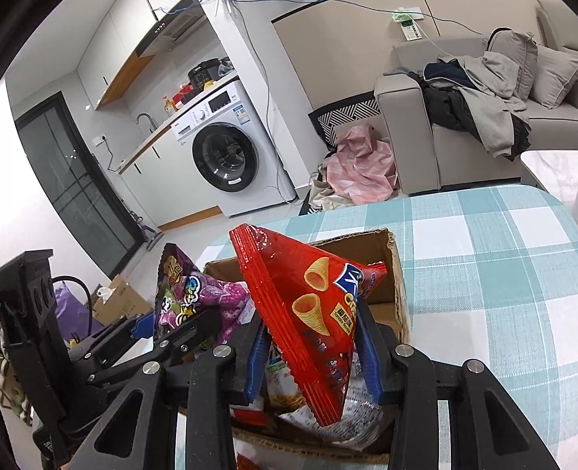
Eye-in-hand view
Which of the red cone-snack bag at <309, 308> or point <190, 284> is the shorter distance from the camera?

the red cone-snack bag at <309, 308>

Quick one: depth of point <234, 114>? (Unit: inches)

approximately 52.6 inches

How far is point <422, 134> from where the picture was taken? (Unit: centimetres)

approximately 90.4 centimetres

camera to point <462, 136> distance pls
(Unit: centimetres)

approximately 79.3 centimetres

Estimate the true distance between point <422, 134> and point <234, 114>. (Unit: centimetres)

approximately 105.3 centimetres

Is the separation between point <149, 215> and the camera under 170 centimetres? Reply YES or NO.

NO

